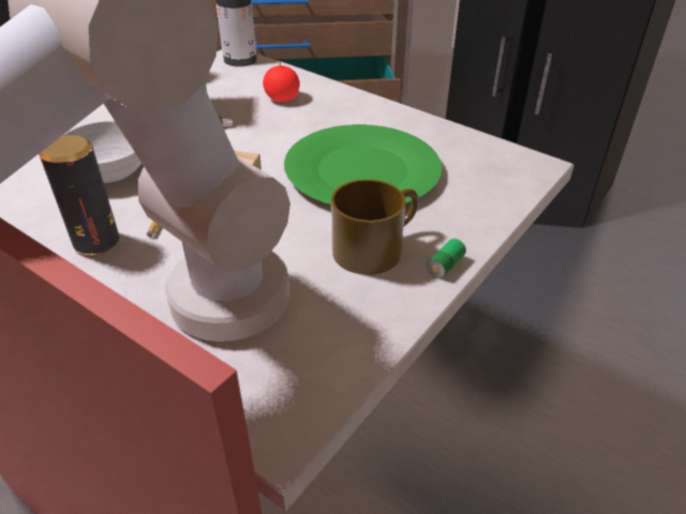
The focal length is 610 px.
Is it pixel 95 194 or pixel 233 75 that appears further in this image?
pixel 233 75

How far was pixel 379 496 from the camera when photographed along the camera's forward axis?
121.3 centimetres

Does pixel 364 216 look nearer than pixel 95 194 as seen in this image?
No

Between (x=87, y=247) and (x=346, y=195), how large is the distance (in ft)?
1.008

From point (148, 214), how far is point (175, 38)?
0.732 ft

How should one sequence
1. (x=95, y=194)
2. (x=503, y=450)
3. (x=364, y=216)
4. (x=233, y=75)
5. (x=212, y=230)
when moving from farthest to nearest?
(x=503, y=450), (x=233, y=75), (x=364, y=216), (x=95, y=194), (x=212, y=230)

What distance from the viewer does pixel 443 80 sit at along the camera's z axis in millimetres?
2684

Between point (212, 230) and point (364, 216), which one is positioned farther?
point (364, 216)

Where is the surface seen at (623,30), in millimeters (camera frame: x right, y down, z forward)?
(696, -564, 1479)

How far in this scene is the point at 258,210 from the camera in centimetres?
57.2

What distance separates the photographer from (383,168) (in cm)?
88.7

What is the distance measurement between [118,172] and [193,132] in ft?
1.240

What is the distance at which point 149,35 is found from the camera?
0.415 metres

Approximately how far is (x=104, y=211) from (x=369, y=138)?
0.405 m

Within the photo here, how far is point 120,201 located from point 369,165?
342mm

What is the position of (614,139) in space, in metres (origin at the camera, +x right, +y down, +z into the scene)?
(0.785, -0.340, 1.723)

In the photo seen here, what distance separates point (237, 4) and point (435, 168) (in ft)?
1.631

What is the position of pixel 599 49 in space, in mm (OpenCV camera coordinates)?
(652, -528, 1517)

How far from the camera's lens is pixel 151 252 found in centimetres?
75.0

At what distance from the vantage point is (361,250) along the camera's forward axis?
69.4 cm

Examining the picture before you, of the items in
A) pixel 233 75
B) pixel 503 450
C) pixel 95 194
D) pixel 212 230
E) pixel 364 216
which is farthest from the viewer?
pixel 503 450

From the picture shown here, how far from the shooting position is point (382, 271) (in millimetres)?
719

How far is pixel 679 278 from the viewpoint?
169.5 cm
